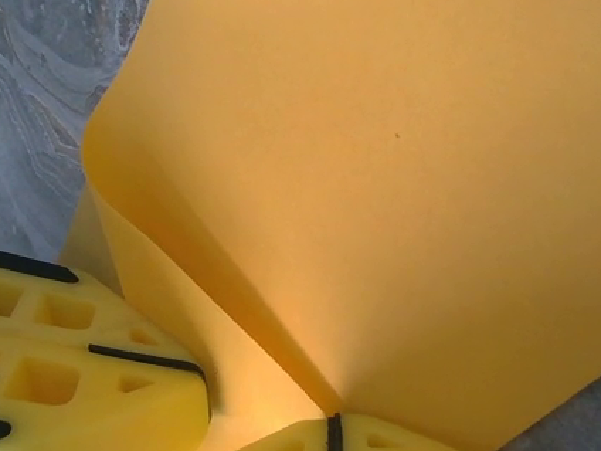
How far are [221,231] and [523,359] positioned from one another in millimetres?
56

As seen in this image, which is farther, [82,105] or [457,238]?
[82,105]

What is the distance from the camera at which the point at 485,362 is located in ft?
0.247

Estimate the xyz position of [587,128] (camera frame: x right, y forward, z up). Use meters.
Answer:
(0.033, 0.062, 0.011)

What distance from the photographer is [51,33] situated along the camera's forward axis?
125 mm

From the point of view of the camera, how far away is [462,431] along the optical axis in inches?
3.13

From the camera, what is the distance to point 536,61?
0.064 m

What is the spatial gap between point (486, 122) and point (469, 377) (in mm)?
36

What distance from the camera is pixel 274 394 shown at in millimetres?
101

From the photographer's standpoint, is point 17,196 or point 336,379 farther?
point 17,196

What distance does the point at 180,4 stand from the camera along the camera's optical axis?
98 mm

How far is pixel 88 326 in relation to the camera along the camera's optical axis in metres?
0.115

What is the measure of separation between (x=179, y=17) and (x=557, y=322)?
0.079m

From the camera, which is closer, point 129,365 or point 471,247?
point 471,247

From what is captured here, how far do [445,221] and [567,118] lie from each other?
2.0 cm

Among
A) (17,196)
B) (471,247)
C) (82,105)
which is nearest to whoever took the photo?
(471,247)

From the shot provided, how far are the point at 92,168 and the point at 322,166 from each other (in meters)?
0.062

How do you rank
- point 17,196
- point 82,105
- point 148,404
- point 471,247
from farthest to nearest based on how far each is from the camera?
point 17,196 > point 82,105 > point 148,404 > point 471,247

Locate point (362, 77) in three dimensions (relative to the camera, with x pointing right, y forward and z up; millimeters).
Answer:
(9, 79, 21)

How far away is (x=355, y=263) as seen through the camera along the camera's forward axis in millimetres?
86

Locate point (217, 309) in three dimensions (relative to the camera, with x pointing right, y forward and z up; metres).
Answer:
(-0.016, 0.106, -0.016)

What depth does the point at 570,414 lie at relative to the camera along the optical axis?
0.070m

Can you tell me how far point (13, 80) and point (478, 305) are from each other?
123 millimetres
